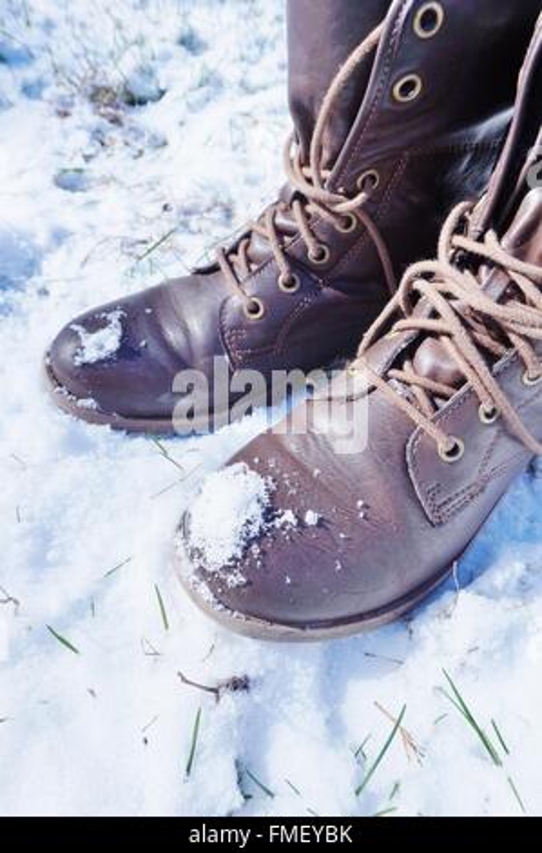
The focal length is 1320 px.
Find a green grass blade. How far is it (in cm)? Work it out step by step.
Location: (472, 721)
Endpoints: (443, 670), (501, 766)
Apparent size = sqrt((501 - 443)^2 + (766 - 670)^2) = 112 px
True size: about 4.6 cm
Depth = focal length * true size / apparent size = 1320 * 4.6 / 112 = 54.2 cm
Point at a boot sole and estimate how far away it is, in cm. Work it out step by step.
Location: (305, 630)
Endpoints: (196, 605), (443, 583)
Apparent size = sqrt((443 - 196)^2 + (605 - 583)^2) = 248 px
True size: about 10.2 cm
Depth = focal length * true size / apparent size = 1320 * 10.2 / 248 = 54.3 cm
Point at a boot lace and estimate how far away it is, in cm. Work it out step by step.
Location: (307, 198)
Endpoints: (249, 311), (379, 28)
Apparent size = sqrt((379 - 249)^2 + (311 - 28)^2) = 311 px
True size: about 14.7 cm
Depth = focal length * true size / apparent size = 1320 * 14.7 / 311 = 62.4 cm
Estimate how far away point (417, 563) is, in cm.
55.6
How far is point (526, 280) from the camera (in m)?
0.53
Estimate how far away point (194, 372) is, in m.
0.65
